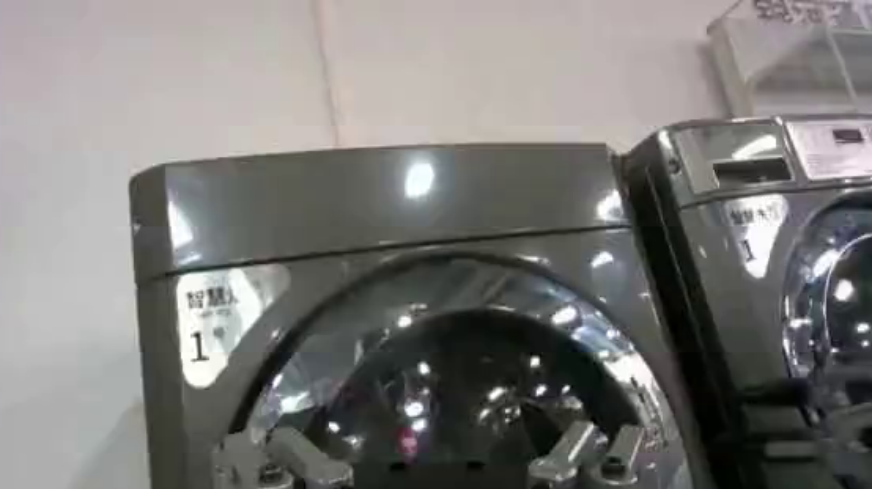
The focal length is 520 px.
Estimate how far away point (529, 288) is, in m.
0.621
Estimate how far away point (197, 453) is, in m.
0.506
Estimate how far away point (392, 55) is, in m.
1.538
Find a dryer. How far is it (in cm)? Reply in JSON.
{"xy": [421, 409], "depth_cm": 56.6}
